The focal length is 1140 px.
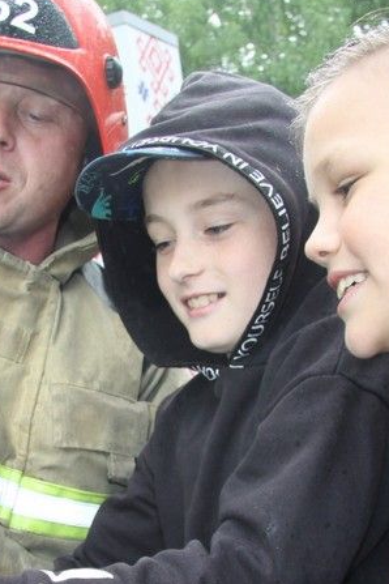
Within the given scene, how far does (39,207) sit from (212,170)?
0.83 m

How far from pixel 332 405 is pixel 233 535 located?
0.88ft

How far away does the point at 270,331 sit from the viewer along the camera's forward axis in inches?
88.4

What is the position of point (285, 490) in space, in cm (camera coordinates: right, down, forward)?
(14, 31, 179)

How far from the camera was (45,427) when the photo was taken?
2.79m

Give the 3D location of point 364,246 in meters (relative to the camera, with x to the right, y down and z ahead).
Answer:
(0.24, -0.06, 1.64)

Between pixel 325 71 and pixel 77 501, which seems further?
pixel 77 501

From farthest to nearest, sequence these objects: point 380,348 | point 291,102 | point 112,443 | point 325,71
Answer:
1. point 112,443
2. point 291,102
3. point 325,71
4. point 380,348

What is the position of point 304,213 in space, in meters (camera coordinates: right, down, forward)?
(0.21, -0.15, 2.23)

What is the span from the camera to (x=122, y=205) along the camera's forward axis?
8.42 ft

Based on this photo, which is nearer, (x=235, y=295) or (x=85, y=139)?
(x=235, y=295)

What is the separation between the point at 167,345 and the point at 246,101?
22.2 inches

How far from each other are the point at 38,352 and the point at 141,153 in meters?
0.80

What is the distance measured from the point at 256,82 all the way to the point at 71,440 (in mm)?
943

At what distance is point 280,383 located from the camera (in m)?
2.08

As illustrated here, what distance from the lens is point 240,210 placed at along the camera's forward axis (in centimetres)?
229

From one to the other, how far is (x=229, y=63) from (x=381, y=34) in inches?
1111

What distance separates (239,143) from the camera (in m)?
2.23

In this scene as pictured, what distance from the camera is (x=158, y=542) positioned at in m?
2.46

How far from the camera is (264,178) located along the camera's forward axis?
216 centimetres

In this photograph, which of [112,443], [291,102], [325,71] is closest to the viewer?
[325,71]

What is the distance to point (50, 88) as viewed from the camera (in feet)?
10.0

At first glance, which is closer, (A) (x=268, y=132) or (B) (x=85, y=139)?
(A) (x=268, y=132)
